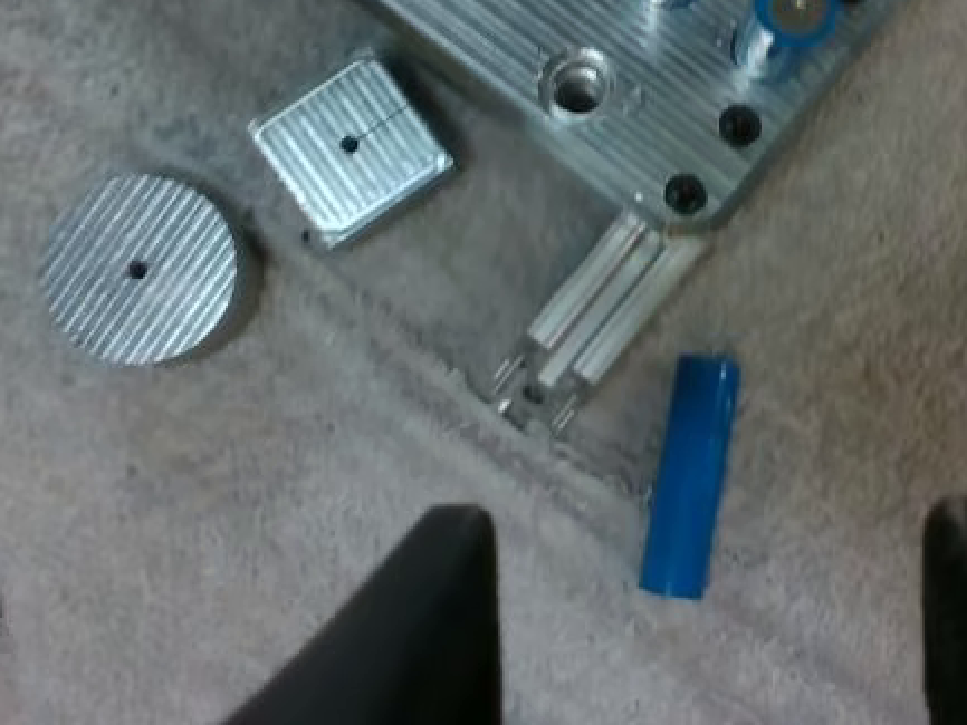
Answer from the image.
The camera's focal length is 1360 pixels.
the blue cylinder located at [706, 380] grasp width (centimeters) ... 2
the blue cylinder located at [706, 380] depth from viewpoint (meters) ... 0.37
